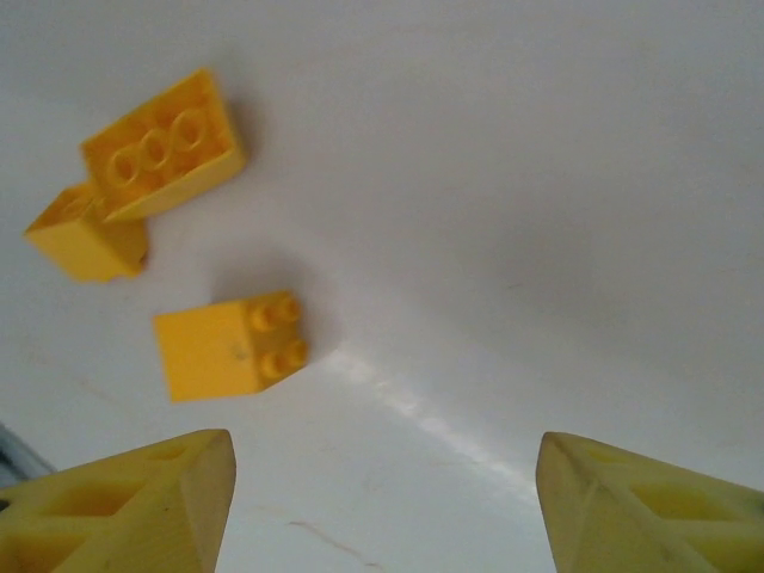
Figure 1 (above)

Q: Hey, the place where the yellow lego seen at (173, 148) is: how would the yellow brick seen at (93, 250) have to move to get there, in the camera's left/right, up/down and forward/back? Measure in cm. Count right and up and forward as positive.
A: [+3.8, +3.5, -1.6]
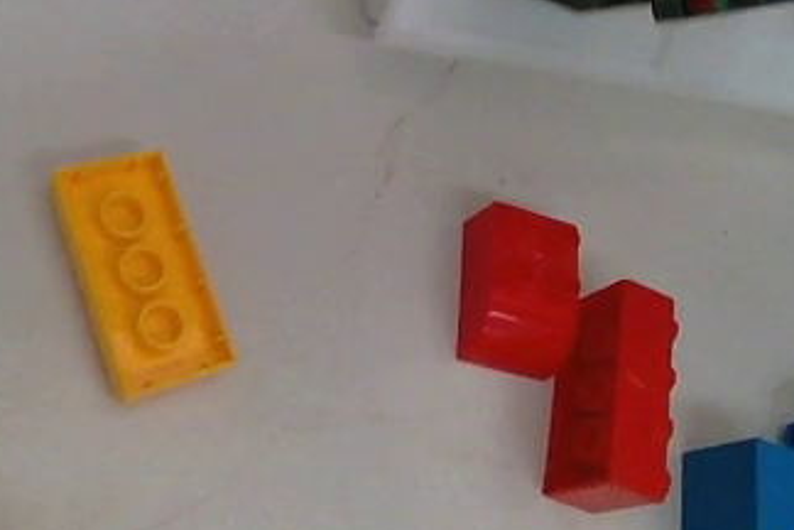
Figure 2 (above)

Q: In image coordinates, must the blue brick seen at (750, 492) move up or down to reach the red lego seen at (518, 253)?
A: up
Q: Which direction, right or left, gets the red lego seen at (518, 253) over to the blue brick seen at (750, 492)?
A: right
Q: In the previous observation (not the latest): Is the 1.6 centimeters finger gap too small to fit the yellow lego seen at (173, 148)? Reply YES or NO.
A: YES
